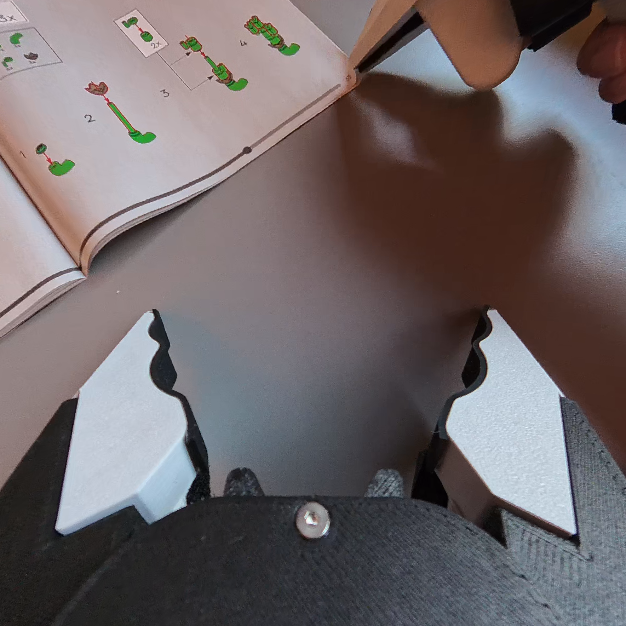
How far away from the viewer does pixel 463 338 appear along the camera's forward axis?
0.14m

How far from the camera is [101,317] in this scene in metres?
0.15

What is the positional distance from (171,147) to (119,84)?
5.3cm

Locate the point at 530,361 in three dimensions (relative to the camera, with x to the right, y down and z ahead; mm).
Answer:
(69, 16, 87)

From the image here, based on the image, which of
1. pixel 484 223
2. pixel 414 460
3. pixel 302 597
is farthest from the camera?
pixel 484 223

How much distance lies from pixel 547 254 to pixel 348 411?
128 millimetres

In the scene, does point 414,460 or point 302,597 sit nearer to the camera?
point 302,597

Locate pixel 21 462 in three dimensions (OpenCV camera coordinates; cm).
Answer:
(-6.5, 3.4, 6.5)

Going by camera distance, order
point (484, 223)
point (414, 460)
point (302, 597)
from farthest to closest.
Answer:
point (484, 223), point (414, 460), point (302, 597)

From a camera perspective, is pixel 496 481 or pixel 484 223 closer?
pixel 496 481

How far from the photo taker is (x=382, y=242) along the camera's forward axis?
0.15 metres

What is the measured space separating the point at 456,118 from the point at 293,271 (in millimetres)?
128

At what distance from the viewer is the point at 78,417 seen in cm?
7.5

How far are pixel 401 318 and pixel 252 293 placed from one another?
0.248 ft

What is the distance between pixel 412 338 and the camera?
137 mm

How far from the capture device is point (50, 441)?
6.9 cm

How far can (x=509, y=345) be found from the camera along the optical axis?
94 mm

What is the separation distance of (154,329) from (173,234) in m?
0.07

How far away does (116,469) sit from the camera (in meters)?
0.06

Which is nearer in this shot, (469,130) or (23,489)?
(23,489)

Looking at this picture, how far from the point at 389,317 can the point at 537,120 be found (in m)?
0.14

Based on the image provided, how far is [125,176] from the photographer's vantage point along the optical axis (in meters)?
0.16

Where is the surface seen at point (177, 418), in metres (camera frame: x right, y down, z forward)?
(-0.034, 0.027, 0.073)
